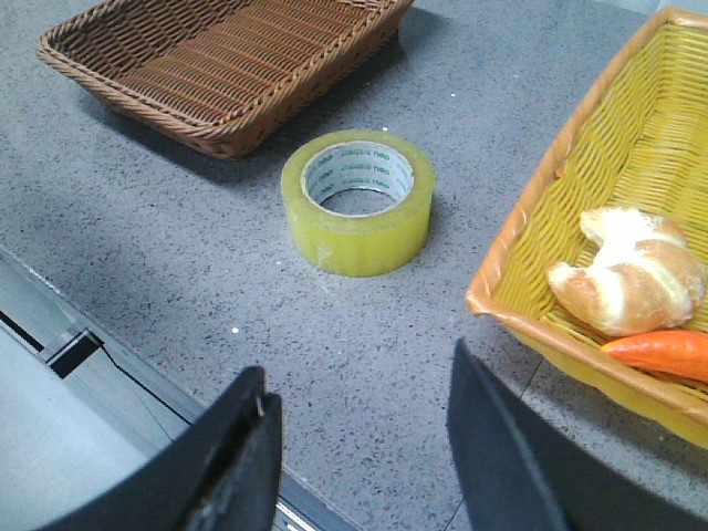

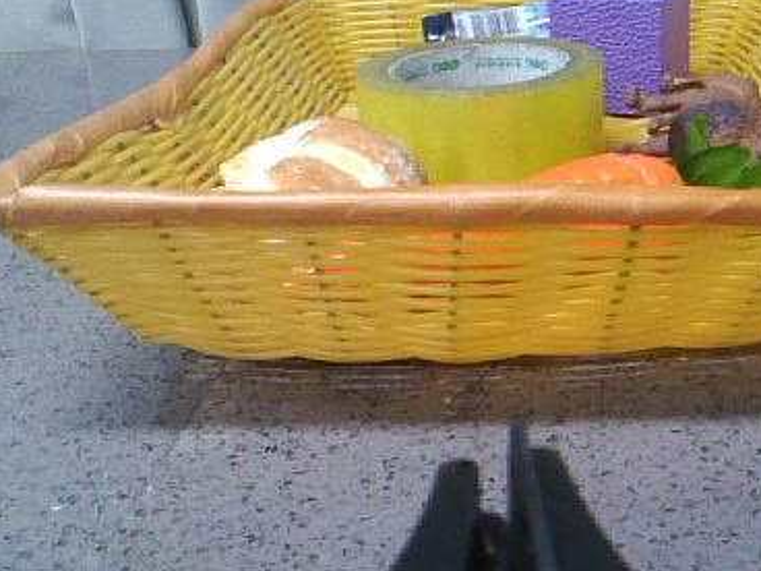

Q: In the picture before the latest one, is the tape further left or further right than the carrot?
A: left
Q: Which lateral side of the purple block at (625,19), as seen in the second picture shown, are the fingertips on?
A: left
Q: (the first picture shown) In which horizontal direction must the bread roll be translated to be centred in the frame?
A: left
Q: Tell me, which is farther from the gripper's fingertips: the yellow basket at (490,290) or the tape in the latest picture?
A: tape
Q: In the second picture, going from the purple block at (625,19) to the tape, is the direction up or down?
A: down
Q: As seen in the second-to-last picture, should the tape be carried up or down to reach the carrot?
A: down
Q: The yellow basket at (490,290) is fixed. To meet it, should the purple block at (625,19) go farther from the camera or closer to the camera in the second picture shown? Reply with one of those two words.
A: closer
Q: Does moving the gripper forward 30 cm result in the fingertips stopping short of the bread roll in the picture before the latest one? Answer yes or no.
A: No.
